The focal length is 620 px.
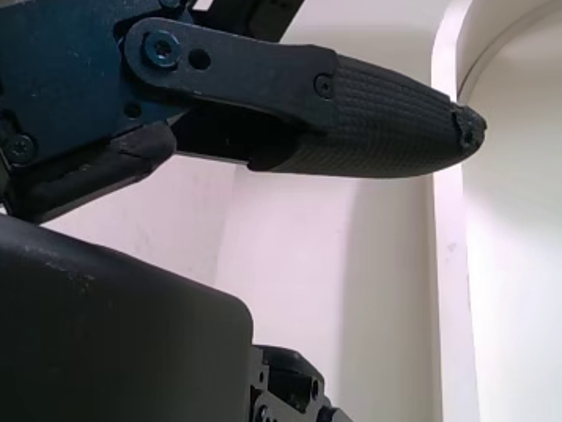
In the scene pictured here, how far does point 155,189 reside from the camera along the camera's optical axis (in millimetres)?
569

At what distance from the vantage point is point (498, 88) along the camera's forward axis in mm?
873

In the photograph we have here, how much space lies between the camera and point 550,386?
2.152 ft

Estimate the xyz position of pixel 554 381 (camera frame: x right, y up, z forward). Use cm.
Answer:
(26.5, -16.4, 65.8)

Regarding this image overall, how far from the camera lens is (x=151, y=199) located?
0.561 m

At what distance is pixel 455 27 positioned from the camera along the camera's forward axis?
2.598ft

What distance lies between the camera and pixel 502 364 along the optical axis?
682 millimetres

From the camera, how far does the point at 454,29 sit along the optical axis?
0.791 m

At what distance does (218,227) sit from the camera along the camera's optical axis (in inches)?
31.56

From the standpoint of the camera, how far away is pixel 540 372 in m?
0.665

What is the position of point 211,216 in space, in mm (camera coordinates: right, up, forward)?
(-86, -6, 765)
